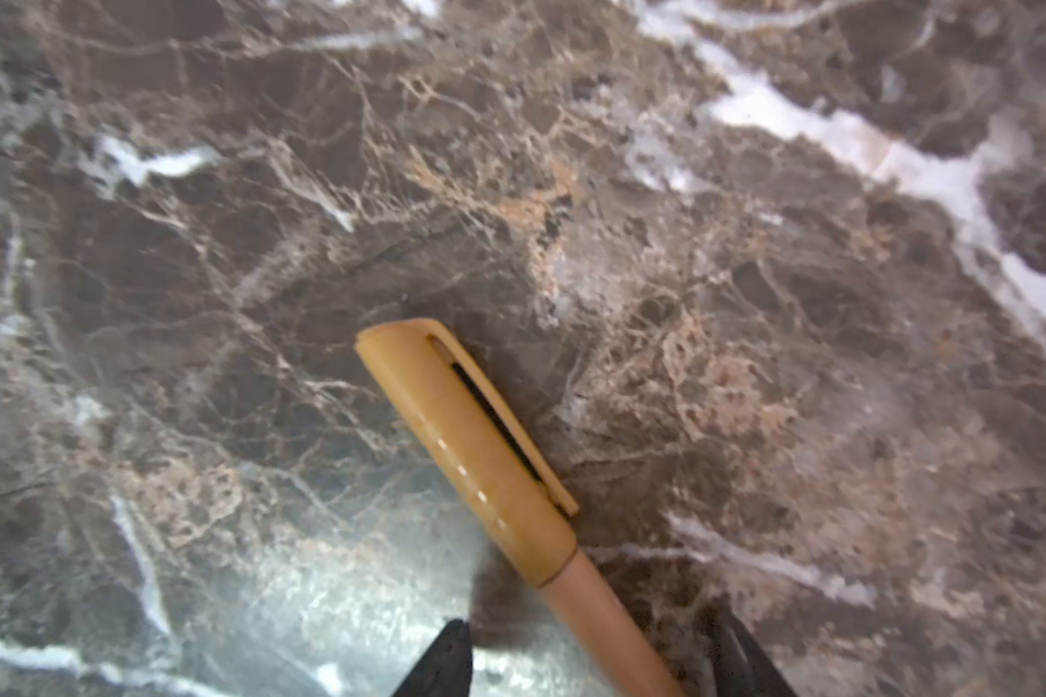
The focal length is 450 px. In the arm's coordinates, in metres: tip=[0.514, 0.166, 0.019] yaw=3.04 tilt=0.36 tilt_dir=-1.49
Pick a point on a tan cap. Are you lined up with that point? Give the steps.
Tan cap: pixel (468, 436)
Spot straight below the gripper: (584, 607)
Offset right in the image ≈ -0.023 m
Offset up in the image ≈ 0.035 m
Image right, in the arm's axes = (cos(yaw), sin(yaw)) = (cos(3.04), sin(3.04)) = (-0.995, 0.101)
Image up, in the arm's axes = (-sin(yaw), cos(yaw)) = (-0.101, -0.995)
Move = offset right * image right + offset up * image up = -0.023 * (-0.995, 0.101) + 0.035 * (-0.101, -0.995) = (0.019, -0.037) m
Goal = tip + move = (0.514, 0.166) + (0.019, -0.037) = (0.533, 0.129) m
Length of the move = sqrt(0.019^2 + (-0.037)^2) = 0.042 m
Lined up (within 0.02 m)? 0.042 >= 0.02, so no
